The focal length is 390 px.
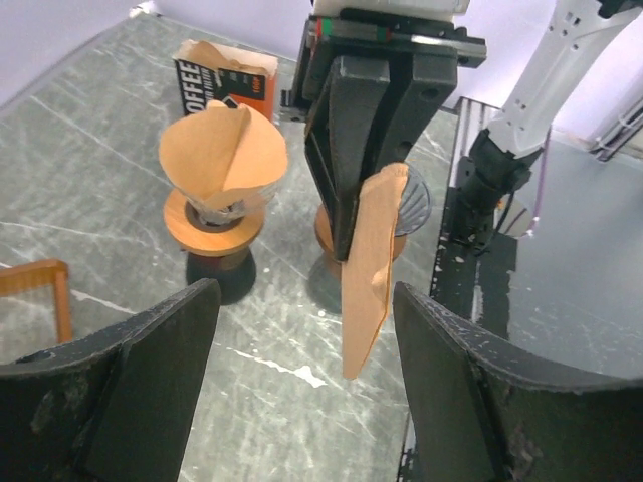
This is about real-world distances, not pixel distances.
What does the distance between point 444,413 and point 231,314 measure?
42.2 centimetres

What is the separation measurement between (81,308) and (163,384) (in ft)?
1.45

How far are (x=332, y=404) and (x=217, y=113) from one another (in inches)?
13.12

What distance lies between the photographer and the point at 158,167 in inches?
23.73

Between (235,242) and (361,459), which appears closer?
(235,242)

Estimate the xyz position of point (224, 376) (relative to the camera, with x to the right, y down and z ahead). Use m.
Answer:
(-0.110, 0.152, 0.450)

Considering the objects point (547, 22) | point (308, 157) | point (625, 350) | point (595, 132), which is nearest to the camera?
point (308, 157)

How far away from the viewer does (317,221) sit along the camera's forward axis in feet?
1.35

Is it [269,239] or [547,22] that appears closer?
[269,239]

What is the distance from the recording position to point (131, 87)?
691 millimetres

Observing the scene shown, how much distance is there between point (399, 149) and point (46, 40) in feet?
2.56

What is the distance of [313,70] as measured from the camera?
17.5 centimetres

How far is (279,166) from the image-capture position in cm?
34.6

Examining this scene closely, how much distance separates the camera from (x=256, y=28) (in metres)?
0.85

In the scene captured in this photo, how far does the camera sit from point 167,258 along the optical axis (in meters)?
0.52

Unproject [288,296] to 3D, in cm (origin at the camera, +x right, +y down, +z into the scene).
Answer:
(-4.2, 7.0, 51.7)

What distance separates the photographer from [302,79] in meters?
0.20

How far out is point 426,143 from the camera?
733 mm

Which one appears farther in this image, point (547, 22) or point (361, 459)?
point (547, 22)

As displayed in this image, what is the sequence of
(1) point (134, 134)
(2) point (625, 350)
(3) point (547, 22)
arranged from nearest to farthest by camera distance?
(2) point (625, 350) < (1) point (134, 134) < (3) point (547, 22)

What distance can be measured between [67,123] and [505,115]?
654mm

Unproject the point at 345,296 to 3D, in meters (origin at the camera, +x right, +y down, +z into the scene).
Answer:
(0.015, 0.033, 0.247)

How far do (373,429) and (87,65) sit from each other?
76.5 cm
